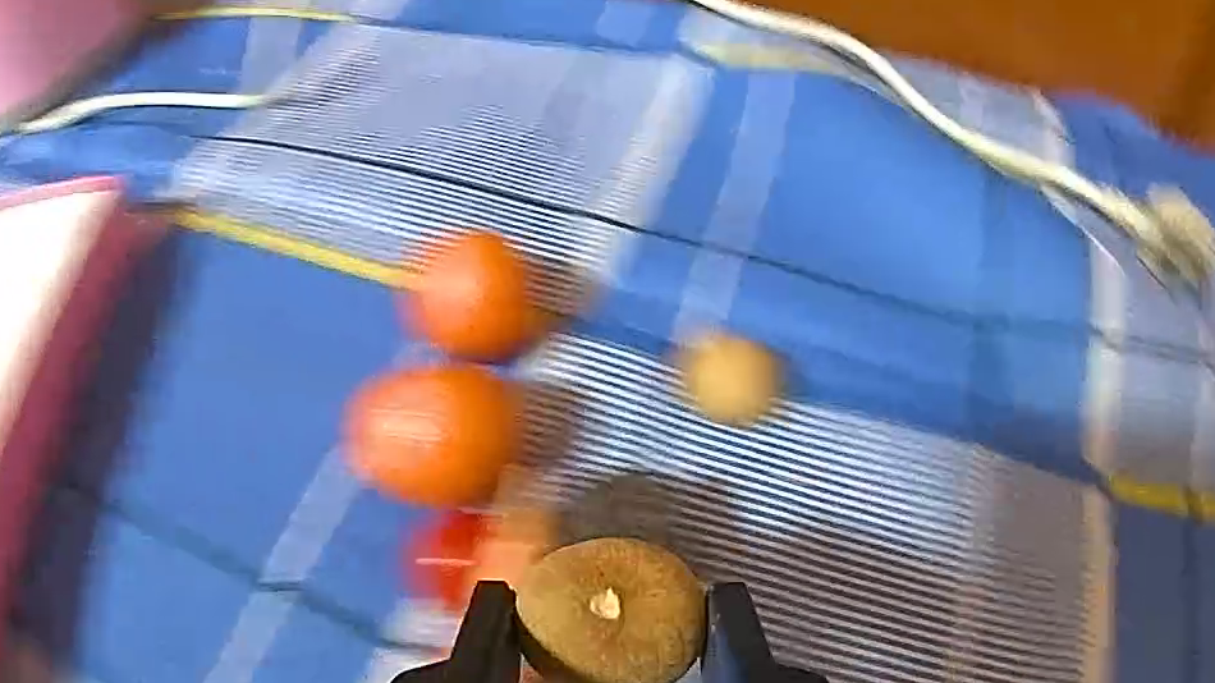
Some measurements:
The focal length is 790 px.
Is it correct to say that the small tan fruit near [732, 375] sits nearer to the camera than the round brown fruit near [614, 618]?
no

Viewing this image upside down (turned, not mirrored), which side of the small tan fruit near [732, 375] is the red tomato near [448, 558] on, left or right?
right

To carry the red tomato near [448, 558] over to the small tan fruit near [732, 375], should the arm head toward the left side of the frame?
no

If this photo were flipped upside down, would the small tan fruit near [732, 375] appear above the round brown fruit near [614, 618]?
no

